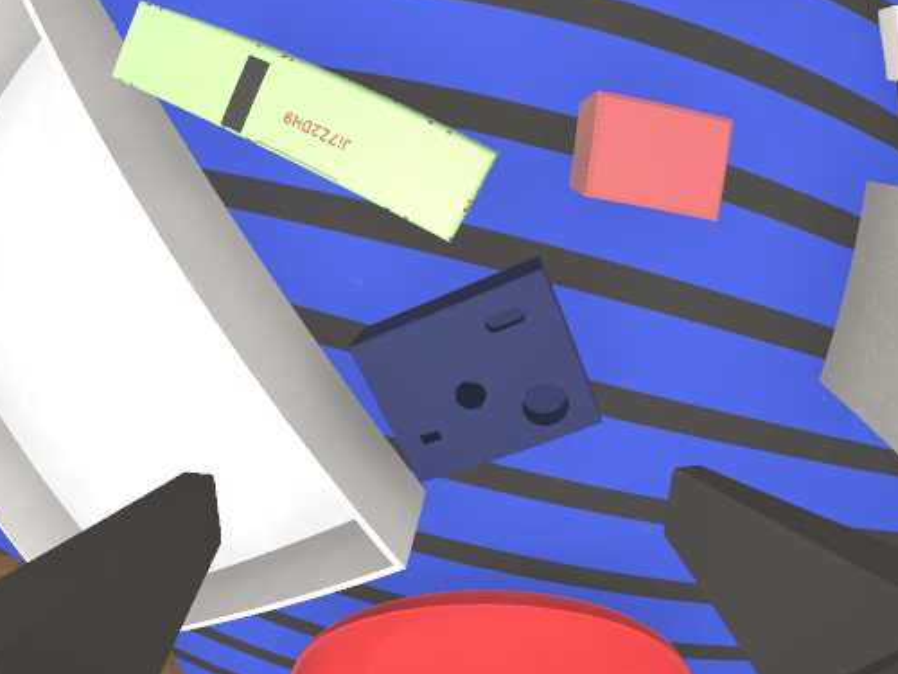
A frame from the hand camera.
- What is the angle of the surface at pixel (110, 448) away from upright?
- 90°
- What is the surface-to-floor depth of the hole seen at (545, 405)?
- 10 mm
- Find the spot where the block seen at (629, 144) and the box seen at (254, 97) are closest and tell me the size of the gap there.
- 27 mm
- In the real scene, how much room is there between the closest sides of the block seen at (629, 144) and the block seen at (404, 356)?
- 28 mm
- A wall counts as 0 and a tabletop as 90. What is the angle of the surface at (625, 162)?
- 90°
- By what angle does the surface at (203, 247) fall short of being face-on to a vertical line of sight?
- 90°
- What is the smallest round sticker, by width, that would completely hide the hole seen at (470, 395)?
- 12 mm
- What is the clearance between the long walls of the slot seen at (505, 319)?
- 6 mm
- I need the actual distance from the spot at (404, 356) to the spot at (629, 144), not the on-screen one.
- 106 mm
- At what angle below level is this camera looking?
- 69°
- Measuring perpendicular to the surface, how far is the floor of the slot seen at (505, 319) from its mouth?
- 6 mm
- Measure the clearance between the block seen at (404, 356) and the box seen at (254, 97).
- 26 mm
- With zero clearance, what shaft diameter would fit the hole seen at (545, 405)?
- 17 mm
